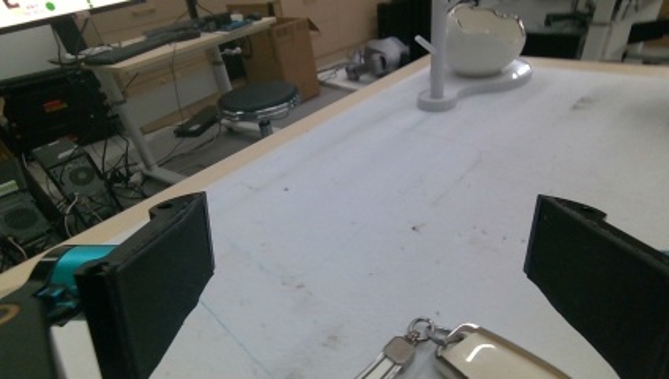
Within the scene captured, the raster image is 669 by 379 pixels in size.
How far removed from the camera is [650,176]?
1.082 ft

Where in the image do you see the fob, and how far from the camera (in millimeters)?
(497,356), 207 millimeters

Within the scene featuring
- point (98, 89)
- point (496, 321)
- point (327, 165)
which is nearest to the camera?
point (496, 321)

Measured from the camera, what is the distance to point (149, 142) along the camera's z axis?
206.6 cm

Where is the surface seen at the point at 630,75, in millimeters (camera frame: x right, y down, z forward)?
(463, -179, 532)

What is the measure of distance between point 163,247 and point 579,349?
0.246 meters

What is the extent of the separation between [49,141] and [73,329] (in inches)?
96.06

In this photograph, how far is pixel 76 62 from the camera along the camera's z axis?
1.280 m

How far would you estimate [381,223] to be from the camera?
0.323 metres

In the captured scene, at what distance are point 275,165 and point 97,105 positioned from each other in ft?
7.460

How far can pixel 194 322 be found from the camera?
25.7cm

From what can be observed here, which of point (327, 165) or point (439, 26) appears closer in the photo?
point (327, 165)

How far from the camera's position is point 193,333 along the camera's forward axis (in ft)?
0.821

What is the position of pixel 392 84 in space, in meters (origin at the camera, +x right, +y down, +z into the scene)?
(0.113, -0.206, 0.672)

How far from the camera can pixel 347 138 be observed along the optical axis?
476mm

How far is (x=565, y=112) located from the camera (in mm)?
457

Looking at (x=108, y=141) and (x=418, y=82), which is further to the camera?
(x=108, y=141)

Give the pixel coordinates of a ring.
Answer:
(420, 327)

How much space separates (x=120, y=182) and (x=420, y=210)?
1.708m
